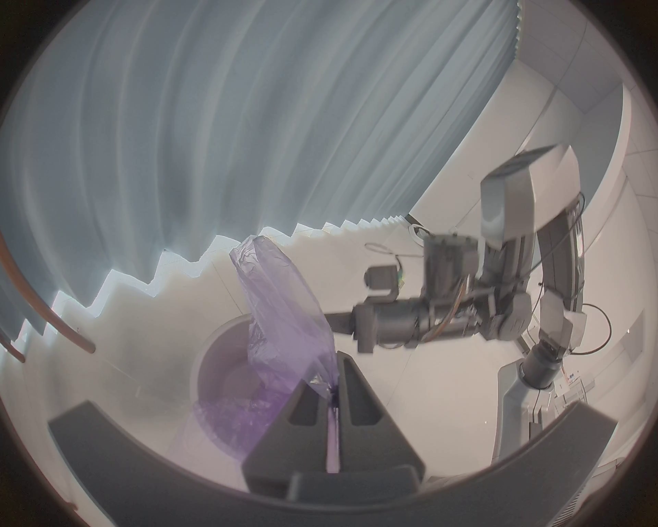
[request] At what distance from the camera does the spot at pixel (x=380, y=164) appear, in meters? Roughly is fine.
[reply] 0.84 meters
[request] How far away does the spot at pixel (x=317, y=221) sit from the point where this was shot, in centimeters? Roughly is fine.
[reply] 90 centimeters
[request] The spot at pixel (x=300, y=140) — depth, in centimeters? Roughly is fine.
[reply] 49 centimeters
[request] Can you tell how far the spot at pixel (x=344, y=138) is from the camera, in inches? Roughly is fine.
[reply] 22 inches
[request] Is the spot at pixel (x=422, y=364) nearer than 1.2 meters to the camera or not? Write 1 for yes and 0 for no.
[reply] 1
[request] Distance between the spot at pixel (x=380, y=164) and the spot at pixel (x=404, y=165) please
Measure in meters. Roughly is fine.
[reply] 0.29 meters
